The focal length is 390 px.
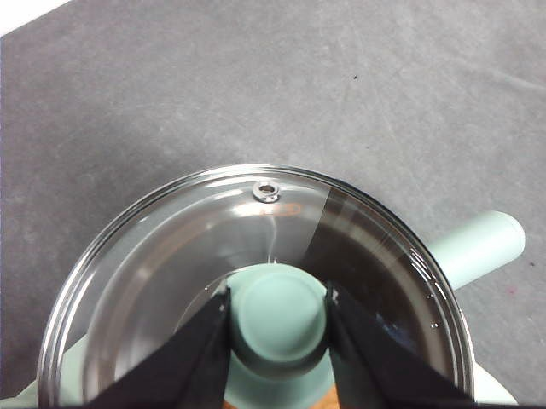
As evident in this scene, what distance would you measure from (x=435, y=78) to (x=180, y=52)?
0.283 m

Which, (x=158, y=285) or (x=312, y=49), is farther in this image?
(x=312, y=49)

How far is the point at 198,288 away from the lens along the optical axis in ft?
0.559

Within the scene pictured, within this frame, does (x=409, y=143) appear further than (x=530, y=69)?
No

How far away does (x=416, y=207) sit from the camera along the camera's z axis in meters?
0.366

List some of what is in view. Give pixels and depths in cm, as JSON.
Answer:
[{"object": "lid", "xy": [257, 247], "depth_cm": 18.1}]

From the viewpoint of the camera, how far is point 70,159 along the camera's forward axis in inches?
13.55

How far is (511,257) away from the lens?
22.9 centimetres

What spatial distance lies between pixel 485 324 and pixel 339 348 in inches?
11.04

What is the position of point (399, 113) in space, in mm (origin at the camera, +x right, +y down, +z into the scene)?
(127, -97, 412)

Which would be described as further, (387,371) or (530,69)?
(530,69)

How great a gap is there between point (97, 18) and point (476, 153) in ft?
1.395

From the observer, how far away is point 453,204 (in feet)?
1.218

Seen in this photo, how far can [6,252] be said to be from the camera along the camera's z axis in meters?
0.304

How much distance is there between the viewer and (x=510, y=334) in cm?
32.4

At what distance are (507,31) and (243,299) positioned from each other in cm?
54.0

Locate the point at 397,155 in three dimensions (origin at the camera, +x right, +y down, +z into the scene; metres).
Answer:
(0.118, -0.050, 0.388)

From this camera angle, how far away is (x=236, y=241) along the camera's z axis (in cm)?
17.8
